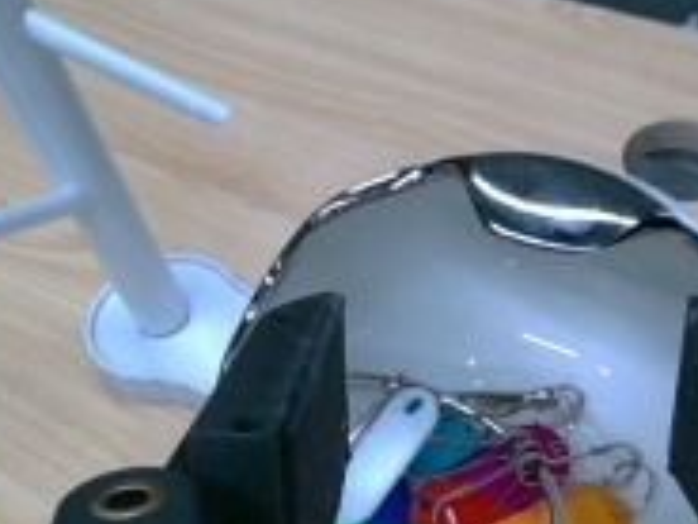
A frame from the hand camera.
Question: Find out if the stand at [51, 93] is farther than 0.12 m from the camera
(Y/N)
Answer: Y.

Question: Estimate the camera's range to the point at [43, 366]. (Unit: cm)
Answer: 32.9 cm.

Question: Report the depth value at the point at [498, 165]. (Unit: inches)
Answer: 7.4 in.

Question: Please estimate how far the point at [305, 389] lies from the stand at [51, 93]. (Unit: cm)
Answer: 17.7 cm.

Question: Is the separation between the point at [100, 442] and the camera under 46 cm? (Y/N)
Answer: Y.

